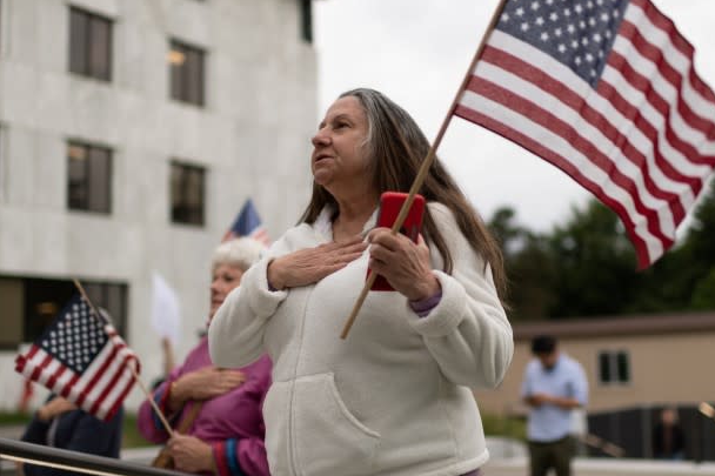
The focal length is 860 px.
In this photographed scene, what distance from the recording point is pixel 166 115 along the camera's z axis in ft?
72.6

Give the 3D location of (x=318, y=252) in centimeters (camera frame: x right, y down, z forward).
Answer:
(-10, 4, 213)

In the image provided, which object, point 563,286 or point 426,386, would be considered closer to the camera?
point 426,386

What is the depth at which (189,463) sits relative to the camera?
10.2 ft

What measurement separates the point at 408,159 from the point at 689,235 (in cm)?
5360

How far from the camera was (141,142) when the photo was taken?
21.6m

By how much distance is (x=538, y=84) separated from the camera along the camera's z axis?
7.20 ft

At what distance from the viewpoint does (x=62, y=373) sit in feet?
13.1

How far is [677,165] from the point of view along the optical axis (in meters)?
2.78

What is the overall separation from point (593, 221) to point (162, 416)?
55.2 metres

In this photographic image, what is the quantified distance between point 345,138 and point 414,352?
0.58 meters

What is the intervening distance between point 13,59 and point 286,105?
8417 mm

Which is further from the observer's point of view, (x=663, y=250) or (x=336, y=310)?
(x=663, y=250)

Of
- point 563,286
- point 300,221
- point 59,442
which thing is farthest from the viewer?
point 563,286

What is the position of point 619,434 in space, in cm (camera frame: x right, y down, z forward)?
(658, 494, 2132)

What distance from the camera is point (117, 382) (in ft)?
13.0

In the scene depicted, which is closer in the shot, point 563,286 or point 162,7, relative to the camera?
point 162,7

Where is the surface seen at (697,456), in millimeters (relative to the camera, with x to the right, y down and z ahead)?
(5385, 3459, 13358)

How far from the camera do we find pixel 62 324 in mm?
4128

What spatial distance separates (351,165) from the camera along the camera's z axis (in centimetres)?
218

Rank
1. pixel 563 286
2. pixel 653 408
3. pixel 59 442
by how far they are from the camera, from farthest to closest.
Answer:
pixel 563 286 → pixel 653 408 → pixel 59 442

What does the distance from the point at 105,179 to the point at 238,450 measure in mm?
18862

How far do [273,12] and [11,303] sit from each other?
37.3 ft
